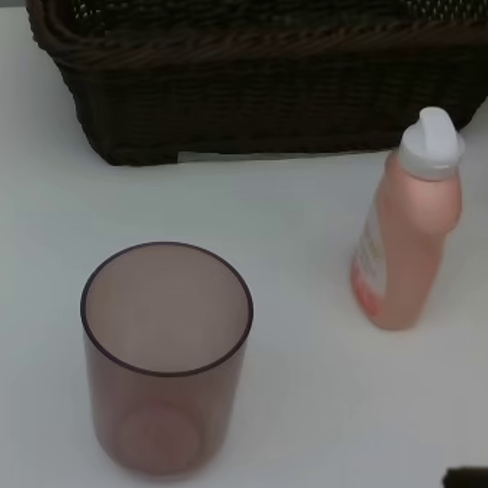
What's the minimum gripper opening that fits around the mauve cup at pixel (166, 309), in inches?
about 2.5 in

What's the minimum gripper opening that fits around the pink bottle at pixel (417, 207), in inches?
about 1.6 in

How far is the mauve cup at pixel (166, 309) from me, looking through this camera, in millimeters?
about 400 mm

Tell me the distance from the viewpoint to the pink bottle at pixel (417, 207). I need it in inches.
about 16.3 in

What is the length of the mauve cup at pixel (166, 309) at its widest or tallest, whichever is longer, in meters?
about 0.106 m

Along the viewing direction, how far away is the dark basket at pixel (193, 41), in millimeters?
about 468 mm

